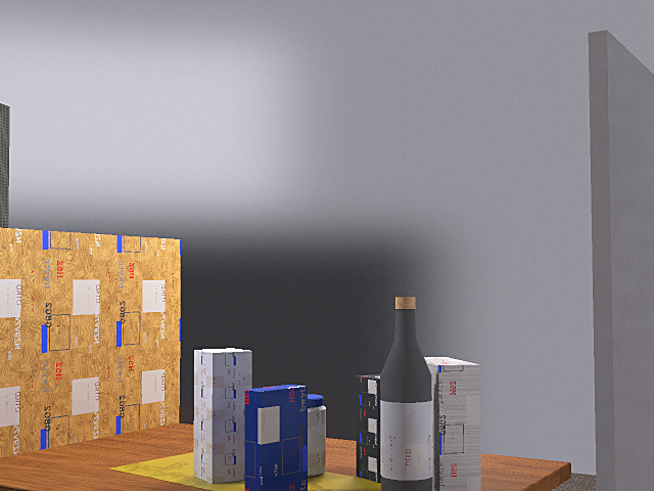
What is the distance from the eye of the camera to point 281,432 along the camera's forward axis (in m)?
1.333

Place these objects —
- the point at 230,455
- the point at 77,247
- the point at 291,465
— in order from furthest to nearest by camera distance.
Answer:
the point at 77,247, the point at 230,455, the point at 291,465

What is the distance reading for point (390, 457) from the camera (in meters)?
1.282

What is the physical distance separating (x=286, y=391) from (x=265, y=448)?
9.1 cm

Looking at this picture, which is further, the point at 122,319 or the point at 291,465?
the point at 122,319

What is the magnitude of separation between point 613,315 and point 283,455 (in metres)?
0.592

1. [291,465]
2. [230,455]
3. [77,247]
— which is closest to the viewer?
[291,465]

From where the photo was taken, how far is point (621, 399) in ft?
3.144

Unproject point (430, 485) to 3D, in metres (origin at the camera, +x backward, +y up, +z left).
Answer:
(-1.290, -0.348, -0.150)

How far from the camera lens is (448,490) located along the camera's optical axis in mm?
1320

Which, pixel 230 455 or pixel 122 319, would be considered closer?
pixel 230 455

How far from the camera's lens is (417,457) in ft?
4.182

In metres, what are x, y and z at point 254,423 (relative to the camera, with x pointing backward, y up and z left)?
(-1.315, -0.264, 0.107)

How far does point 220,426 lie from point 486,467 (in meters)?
0.478

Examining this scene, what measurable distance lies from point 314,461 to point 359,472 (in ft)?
0.255

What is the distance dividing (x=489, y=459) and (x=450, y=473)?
335 millimetres

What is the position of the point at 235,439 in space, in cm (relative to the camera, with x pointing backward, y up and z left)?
(-145.7, -31.7, 15.0)

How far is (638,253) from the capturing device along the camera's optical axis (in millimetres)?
1044

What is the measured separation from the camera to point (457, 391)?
133.0cm

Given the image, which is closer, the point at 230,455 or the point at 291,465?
the point at 291,465

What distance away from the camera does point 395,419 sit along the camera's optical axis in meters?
1.280

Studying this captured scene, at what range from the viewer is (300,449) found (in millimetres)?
1361

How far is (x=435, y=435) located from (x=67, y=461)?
711 mm
